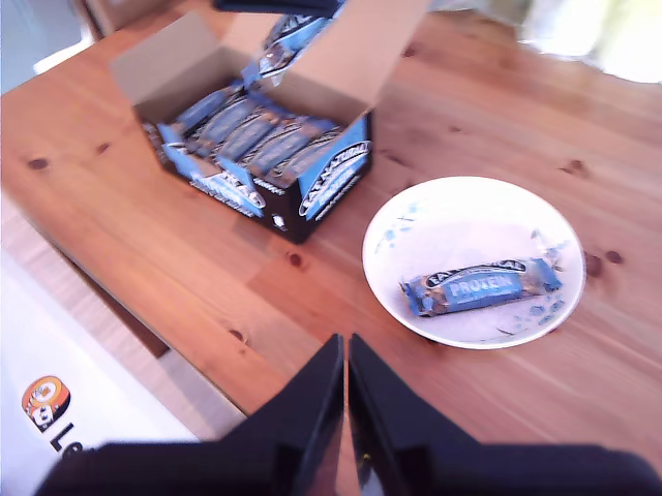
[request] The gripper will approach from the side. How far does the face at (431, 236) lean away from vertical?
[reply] 84°
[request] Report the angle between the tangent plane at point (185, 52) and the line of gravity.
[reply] 41°
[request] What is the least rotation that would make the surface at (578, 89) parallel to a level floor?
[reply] 0°
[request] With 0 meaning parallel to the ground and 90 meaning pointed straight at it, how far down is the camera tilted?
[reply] 52°
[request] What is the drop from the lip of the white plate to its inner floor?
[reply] 3 cm
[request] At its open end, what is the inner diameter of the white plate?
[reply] 18 cm
